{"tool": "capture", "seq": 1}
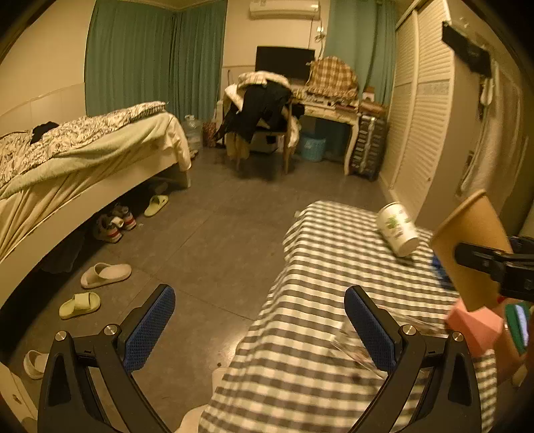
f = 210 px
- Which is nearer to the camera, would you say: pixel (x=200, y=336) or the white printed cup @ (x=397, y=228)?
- the white printed cup @ (x=397, y=228)
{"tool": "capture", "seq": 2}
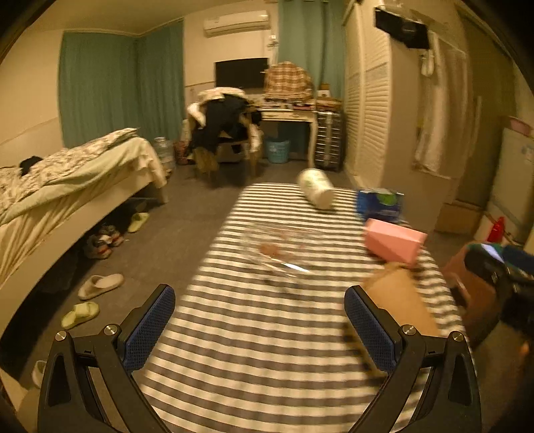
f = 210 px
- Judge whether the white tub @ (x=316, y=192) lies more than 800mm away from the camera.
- no
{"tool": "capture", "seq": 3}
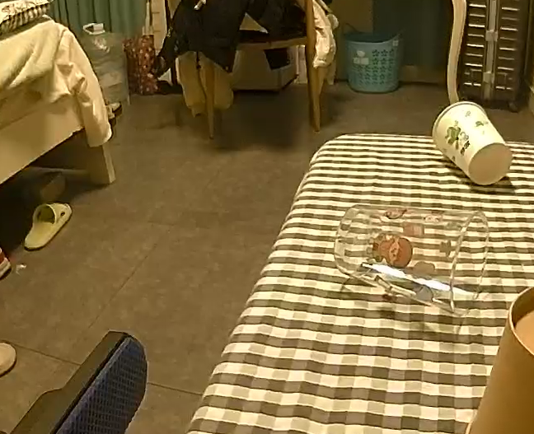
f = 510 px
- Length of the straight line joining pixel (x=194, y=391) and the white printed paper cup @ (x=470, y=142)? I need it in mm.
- approximately 722mm
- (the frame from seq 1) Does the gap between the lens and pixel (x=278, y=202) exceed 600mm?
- yes
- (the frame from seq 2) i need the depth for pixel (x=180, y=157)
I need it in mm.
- approximately 2593mm
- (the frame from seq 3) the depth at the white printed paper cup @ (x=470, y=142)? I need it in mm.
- approximately 492mm
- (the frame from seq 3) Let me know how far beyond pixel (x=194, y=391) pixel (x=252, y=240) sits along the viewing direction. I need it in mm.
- approximately 479mm
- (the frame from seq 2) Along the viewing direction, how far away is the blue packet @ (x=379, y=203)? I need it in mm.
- approximately 363mm
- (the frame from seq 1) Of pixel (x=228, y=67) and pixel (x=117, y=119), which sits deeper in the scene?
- pixel (x=228, y=67)
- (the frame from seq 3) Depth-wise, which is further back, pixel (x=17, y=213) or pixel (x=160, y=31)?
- pixel (x=160, y=31)
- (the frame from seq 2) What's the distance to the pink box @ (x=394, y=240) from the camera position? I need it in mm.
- approximately 257mm
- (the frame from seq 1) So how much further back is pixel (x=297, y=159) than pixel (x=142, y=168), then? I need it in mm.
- approximately 1244mm
